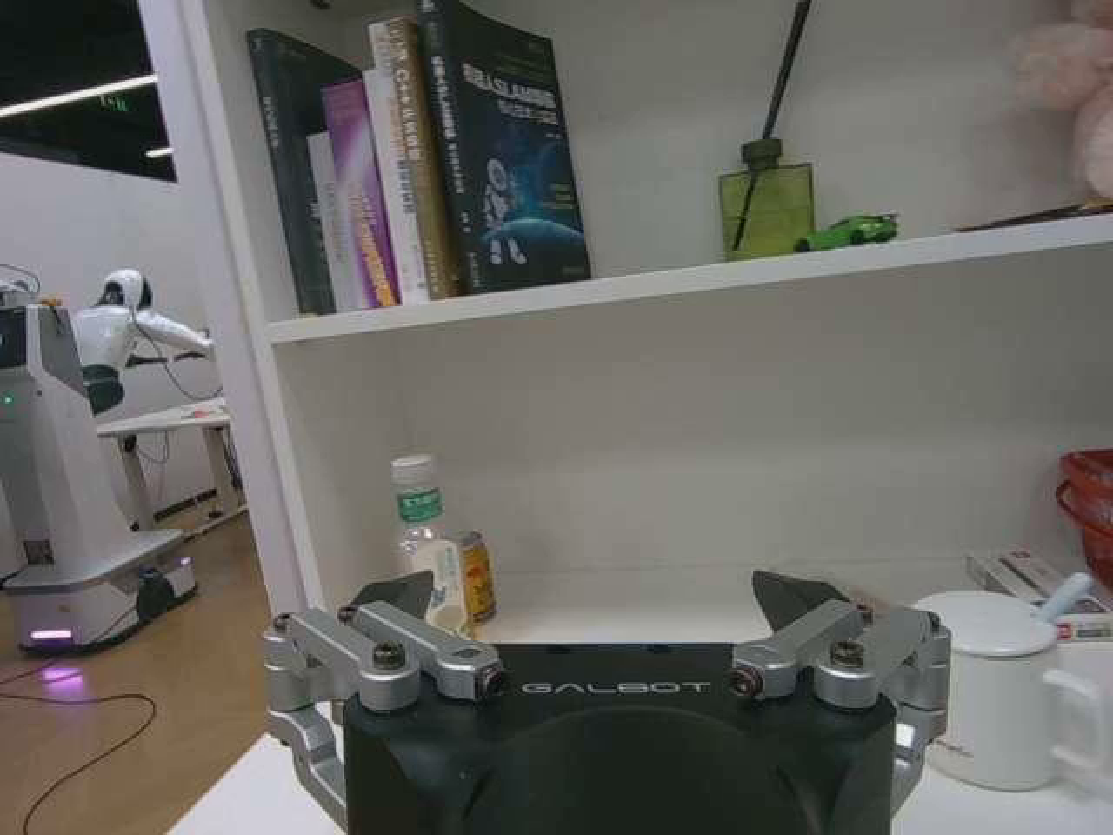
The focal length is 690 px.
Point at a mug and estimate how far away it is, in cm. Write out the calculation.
Location: (1007, 691)
Edges: (1008, 596), (1021, 788)
Size in the image = √((1021 - 1008)² + (788 - 596)²) = 192 px
Physical size ≈ 11.7 cm
Depth = focal length · physical size / size in the image = 690 · 11.7 / 192 = 42.0 cm
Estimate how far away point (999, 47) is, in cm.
64.0
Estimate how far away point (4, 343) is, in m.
2.394
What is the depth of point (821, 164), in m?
0.695
